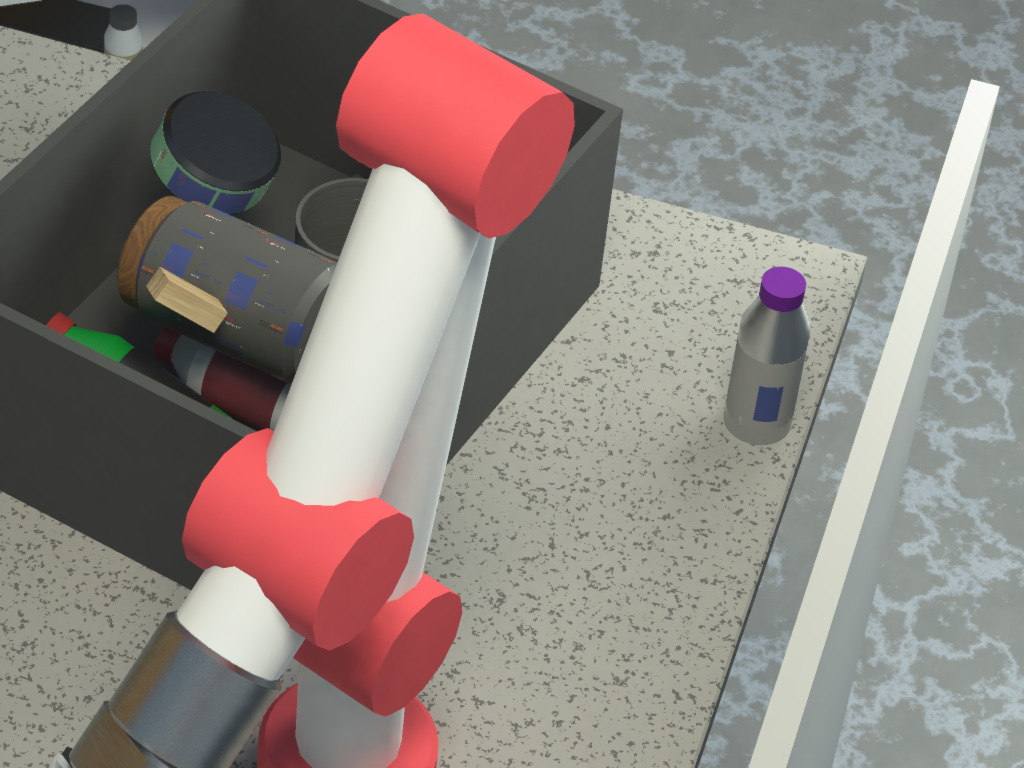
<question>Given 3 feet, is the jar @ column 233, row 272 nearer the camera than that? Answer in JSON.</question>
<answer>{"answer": false}</answer>
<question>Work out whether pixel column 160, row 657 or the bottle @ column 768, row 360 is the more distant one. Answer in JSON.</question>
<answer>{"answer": "bottle @ column 768, row 360"}</answer>
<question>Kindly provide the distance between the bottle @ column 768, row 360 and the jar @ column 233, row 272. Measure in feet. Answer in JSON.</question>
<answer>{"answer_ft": 1.2}</answer>
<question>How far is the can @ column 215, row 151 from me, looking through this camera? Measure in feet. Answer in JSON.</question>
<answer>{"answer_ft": 7.1}</answer>
